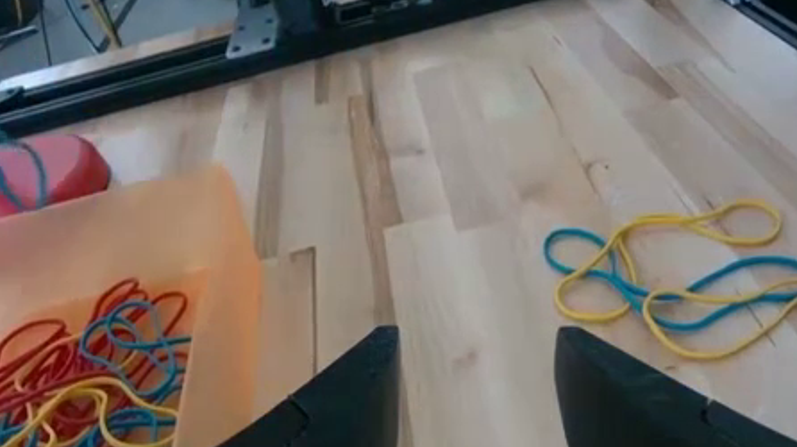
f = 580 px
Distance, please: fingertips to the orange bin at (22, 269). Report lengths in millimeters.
Approximately 357 mm.
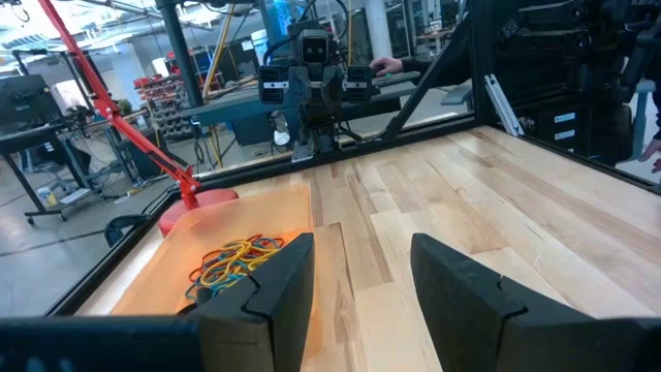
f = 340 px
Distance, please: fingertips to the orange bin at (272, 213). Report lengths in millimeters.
Approximately 325 mm.
